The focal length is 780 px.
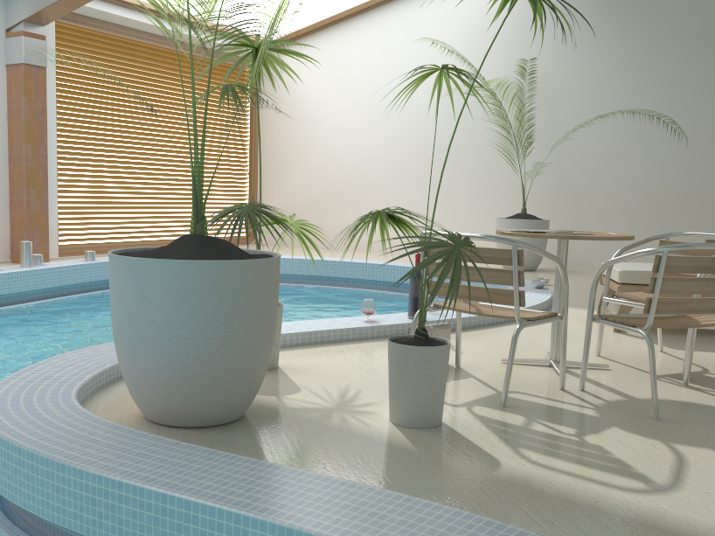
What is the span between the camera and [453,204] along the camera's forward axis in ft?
37.2

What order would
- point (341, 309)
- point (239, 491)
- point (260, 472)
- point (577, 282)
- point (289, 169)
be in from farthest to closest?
point (289, 169) → point (577, 282) → point (341, 309) → point (260, 472) → point (239, 491)

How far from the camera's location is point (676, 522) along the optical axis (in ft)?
7.22

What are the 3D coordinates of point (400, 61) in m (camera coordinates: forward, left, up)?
(11.60, -0.63, 3.04)

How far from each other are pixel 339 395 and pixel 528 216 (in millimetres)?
6811

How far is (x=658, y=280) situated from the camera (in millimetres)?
3278

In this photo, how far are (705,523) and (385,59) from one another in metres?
10.3

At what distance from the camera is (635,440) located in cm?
296

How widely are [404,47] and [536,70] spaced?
7.13ft

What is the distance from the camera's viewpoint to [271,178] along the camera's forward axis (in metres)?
12.9

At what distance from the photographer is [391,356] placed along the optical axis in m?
3.01

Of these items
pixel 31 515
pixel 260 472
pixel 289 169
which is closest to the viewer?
pixel 260 472

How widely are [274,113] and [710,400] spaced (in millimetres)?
10122

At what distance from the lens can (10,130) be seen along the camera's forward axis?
8526 mm

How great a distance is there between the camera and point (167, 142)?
1146cm

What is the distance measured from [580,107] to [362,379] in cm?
771

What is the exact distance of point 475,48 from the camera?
1103 centimetres

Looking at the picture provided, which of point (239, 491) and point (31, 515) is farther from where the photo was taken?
point (31, 515)

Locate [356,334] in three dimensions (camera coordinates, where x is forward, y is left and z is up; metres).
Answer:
(4.75, 0.01, -0.41)

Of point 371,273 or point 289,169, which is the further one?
point 289,169

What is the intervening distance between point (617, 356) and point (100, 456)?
323cm

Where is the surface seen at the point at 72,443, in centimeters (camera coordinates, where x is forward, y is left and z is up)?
(240, 90, -56)

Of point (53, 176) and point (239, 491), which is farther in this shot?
point (53, 176)
